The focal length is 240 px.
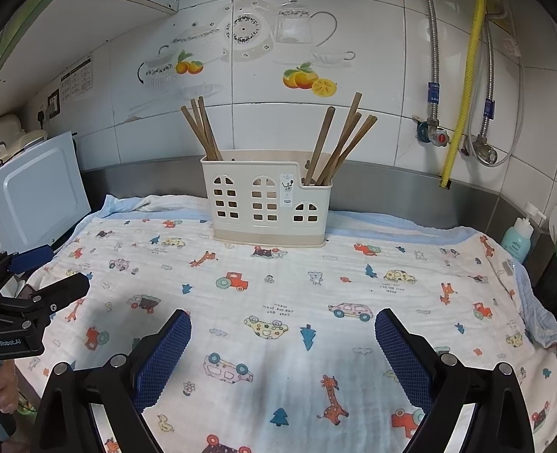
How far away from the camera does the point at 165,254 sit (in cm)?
36.3

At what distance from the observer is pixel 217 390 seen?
0.597 ft

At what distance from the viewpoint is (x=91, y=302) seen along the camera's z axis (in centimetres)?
25.9

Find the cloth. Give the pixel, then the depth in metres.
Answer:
(301, 311), 0.270 metres

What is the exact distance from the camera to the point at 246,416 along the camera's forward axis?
0.160 metres

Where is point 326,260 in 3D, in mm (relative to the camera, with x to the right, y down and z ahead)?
(74, 52, 355)

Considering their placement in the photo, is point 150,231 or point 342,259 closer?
point 342,259

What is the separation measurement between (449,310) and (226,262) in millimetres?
343

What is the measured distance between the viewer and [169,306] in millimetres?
272

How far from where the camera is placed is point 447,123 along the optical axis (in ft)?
1.180

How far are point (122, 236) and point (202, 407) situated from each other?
0.386 m

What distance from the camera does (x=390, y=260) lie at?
0.352m

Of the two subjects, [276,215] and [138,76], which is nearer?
[276,215]

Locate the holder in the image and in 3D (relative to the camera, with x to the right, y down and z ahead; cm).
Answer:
(266, 200), at (-1.7, -3.8, 34.5)

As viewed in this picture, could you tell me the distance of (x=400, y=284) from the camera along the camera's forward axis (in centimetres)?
30.4

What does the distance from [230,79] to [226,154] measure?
171 millimetres

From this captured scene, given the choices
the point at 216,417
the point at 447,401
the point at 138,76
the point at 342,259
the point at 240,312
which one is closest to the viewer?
the point at 447,401

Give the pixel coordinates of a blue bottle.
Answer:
[517, 238]

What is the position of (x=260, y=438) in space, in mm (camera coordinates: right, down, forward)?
(-16, 182, 141)

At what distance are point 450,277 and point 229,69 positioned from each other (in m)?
0.550
